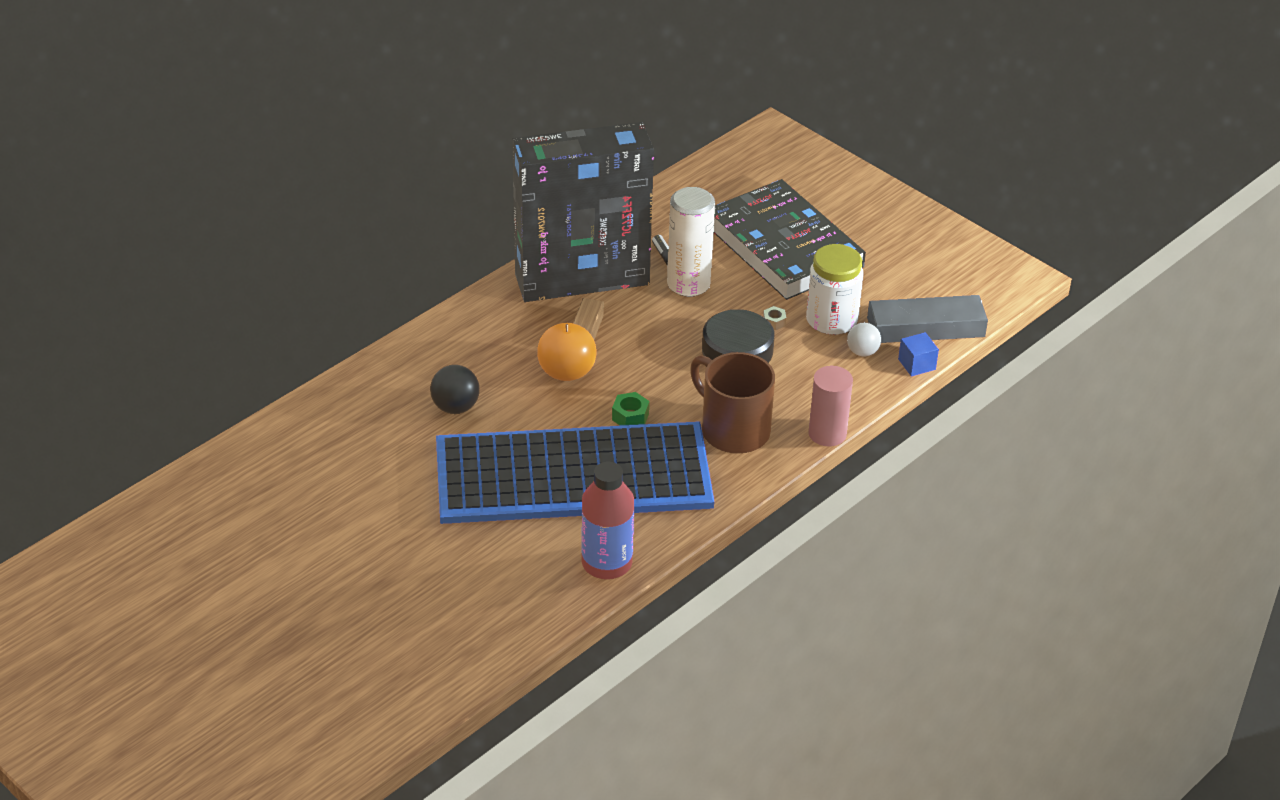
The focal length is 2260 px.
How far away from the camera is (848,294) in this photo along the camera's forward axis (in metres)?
2.665

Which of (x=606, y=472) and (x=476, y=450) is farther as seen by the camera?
(x=476, y=450)

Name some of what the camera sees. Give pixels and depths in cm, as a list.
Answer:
- battery (661, 247): 280.6 cm

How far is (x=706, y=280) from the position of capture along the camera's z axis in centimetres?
274.8

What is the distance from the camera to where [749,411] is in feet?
8.247

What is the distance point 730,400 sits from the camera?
250.3 centimetres

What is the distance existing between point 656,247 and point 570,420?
326mm

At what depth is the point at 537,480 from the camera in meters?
2.493

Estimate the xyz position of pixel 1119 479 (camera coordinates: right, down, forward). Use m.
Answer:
(0.469, 0.078, 2.206)

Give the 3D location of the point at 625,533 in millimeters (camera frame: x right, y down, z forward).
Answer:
(-15, 140, 2372)

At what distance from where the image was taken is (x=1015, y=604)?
2.170 metres

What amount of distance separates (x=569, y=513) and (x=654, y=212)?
1.823 feet

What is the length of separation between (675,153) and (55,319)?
1116 mm

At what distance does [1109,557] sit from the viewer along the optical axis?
7.543 ft

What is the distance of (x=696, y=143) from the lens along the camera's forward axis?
13.238 ft

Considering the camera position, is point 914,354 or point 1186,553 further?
point 914,354

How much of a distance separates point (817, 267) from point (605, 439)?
33.7 centimetres

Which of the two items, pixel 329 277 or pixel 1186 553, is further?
pixel 329 277
